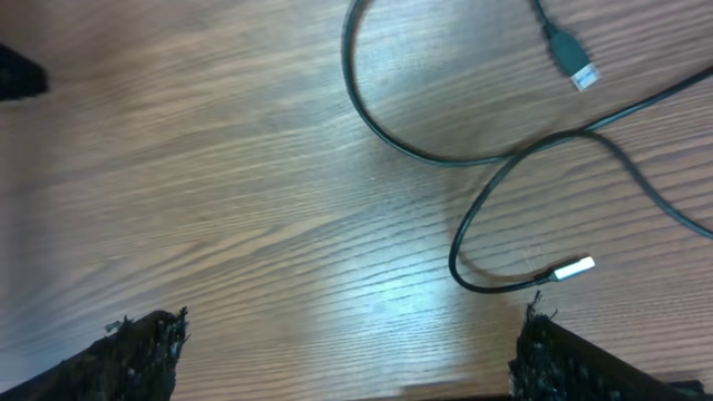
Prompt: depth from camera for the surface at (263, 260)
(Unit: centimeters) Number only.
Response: 31.8

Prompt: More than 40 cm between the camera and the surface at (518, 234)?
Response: no

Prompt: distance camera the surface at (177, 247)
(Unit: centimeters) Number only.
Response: 32.8

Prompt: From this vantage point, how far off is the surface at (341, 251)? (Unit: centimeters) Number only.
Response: 30.4

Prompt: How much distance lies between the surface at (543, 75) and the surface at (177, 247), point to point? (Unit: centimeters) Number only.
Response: 32.5

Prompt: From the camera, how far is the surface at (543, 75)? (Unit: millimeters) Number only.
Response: 238

